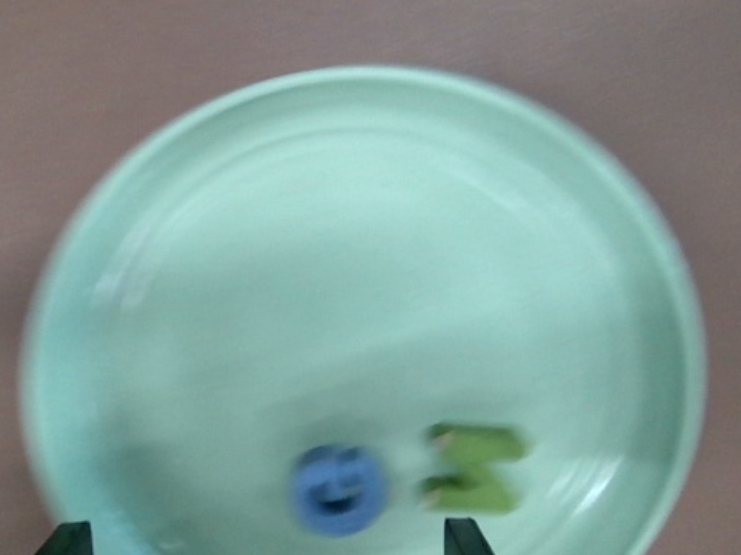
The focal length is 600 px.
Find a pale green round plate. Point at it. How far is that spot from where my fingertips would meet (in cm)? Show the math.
Where the fingertips would meet: pixel (268, 529), depth ~ 16.4 cm
Pale green round plate: pixel (346, 255), depth ~ 18.5 cm
Forward = object depth - fingertip depth = 18.5 - 16.4 = 2.1 cm
Right of the fingertips ~ 2.3 cm
Down from the fingertips ~ -7.7 cm
Straight-line distance = sqrt(forward**2 + right**2 + down**2) = sqrt(2.1**2 + 2.3**2 + (-7.7)**2) = 8.3 cm
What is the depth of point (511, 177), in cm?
17.2
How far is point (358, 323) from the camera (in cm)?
19.1
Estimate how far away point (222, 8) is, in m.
0.17
